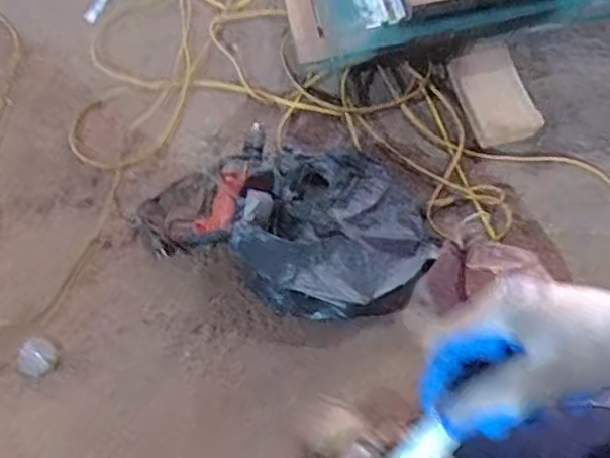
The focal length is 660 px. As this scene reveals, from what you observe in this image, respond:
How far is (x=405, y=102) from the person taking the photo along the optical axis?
160.6 cm

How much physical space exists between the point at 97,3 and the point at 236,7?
356 millimetres

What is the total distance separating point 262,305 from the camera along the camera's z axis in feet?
4.679

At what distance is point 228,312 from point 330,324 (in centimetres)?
21.6

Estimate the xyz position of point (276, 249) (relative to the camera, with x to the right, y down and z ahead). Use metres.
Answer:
(-0.055, 0.039, 1.273)

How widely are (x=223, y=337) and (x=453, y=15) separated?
0.867 metres

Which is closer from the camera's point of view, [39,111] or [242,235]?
[242,235]

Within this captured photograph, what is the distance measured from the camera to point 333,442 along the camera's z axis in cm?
120.7

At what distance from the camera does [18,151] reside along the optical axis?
1579mm

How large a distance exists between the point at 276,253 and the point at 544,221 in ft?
2.066

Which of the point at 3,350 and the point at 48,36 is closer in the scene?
the point at 3,350

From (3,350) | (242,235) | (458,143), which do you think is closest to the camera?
(242,235)

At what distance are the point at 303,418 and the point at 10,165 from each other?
0.903 meters

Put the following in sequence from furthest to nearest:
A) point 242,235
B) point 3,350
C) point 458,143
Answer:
1. point 458,143
2. point 3,350
3. point 242,235

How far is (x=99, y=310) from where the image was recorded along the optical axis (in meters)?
1.413

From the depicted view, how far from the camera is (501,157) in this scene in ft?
5.026

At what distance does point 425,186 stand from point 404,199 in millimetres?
74

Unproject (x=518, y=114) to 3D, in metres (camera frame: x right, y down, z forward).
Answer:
(0.504, -0.270, 1.552)

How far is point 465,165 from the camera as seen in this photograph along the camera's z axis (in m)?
1.531

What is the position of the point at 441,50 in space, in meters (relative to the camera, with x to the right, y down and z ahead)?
(0.336, -0.439, 1.625)

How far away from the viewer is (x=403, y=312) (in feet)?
4.547

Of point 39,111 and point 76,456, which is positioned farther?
point 39,111

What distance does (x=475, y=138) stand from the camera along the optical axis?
5.098 feet
